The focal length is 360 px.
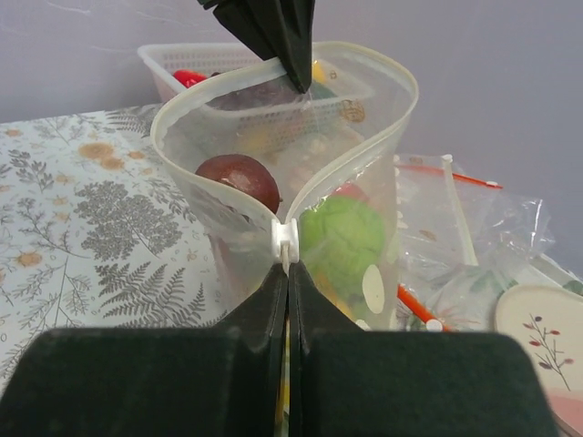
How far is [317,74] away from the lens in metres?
0.266

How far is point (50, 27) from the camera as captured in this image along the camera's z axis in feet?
1.734

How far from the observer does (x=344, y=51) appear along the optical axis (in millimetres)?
254

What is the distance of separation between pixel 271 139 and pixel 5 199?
35.6 cm

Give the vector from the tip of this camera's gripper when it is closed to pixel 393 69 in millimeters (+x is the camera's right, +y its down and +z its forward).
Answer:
(67, -117, 78)

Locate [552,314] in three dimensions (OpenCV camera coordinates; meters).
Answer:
(0.317, 0.112, 0.429)

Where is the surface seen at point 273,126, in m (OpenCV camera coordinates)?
(-0.013, -0.069, 0.257)

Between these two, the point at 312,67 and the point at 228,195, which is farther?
the point at 312,67

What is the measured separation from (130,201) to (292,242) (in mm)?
380

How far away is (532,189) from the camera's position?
55.8 cm

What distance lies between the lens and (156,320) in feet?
1.110

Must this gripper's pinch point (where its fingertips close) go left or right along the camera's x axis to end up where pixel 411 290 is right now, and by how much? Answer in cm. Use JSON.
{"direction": "right", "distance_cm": 13.9}

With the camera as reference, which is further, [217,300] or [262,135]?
[217,300]

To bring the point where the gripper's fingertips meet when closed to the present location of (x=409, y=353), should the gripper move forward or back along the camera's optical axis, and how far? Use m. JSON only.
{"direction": "back", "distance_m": 0.117}

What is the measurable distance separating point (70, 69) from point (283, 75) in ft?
1.638

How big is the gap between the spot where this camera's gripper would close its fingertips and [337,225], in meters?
0.034

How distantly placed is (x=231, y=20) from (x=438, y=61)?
48.8cm

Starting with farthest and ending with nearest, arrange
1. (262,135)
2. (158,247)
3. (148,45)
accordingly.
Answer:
(148,45), (158,247), (262,135)

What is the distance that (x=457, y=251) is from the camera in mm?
430

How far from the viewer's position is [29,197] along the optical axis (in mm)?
424

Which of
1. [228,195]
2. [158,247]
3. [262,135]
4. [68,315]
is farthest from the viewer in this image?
[158,247]

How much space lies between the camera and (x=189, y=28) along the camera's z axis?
65.7 centimetres

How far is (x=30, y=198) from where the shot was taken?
1.386ft

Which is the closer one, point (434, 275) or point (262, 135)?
point (262, 135)

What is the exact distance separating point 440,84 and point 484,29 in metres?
0.100

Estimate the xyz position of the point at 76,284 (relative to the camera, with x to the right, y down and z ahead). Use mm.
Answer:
(-212, 61, 349)

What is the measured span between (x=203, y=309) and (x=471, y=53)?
553 mm
